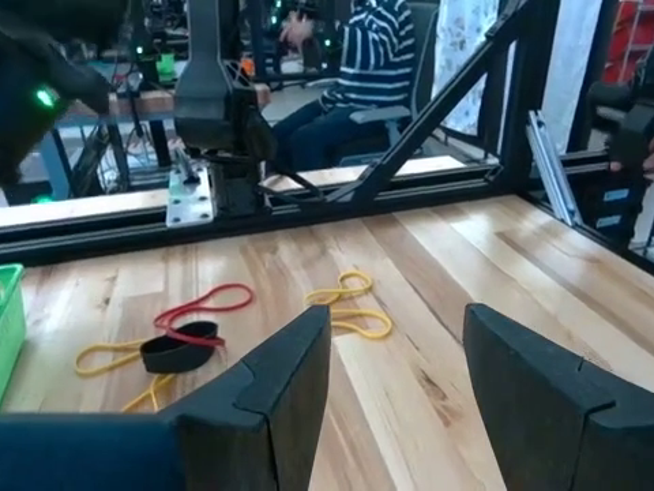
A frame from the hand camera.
| camera-to-spot at pixel (4, 29) distance | 247 mm |
| camera-to-spot at pixel (630, 423) distance | 50 mm |
| camera-to-spot at pixel (383, 370) distance | 314 mm |
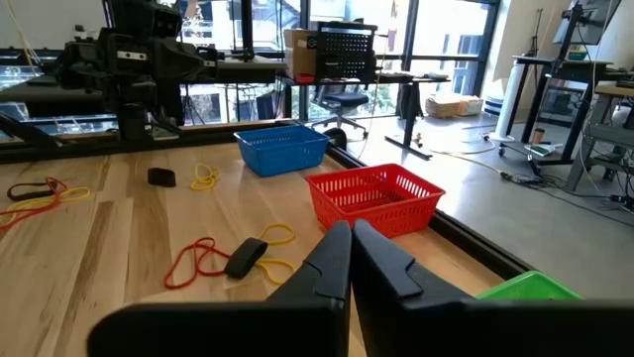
| camera-to-spot at pixel (518, 223) distance | 2135 mm |
| camera-to-spot at pixel (574, 167) distance | 2679 mm |
| camera-to-spot at pixel (227, 100) distance | 3003 mm |
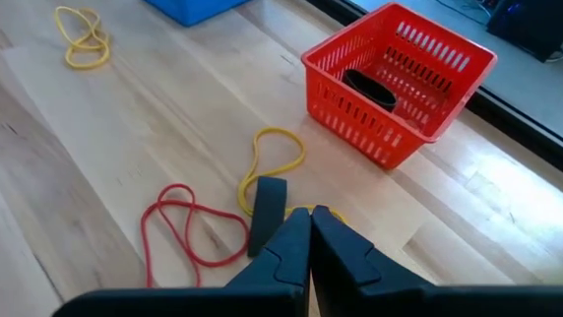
| camera-to-spot at pixel (377, 124) distance | 227 mm |
| camera-to-spot at pixel (414, 72) distance | 330 mm |
| camera-to-spot at pixel (156, 265) distance | 187 mm |
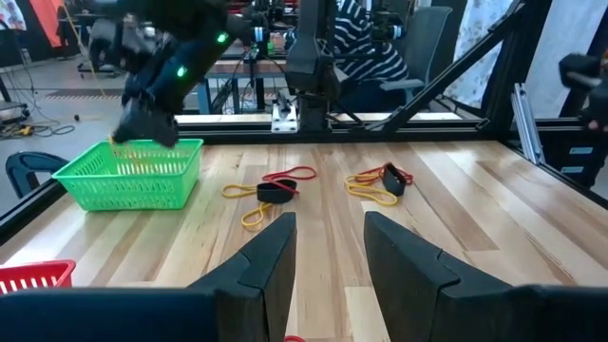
| camera-to-spot at pixel (332, 16) distance | 516 mm |
| camera-to-spot at pixel (93, 252) distance | 324 mm |
| camera-to-spot at pixel (256, 307) distance | 52 mm |
